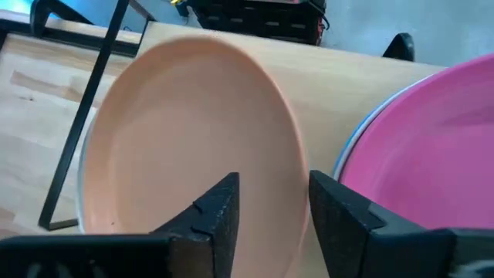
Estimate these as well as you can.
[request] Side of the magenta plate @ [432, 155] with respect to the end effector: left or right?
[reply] right
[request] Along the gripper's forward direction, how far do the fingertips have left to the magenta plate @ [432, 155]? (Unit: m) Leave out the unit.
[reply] 0.046
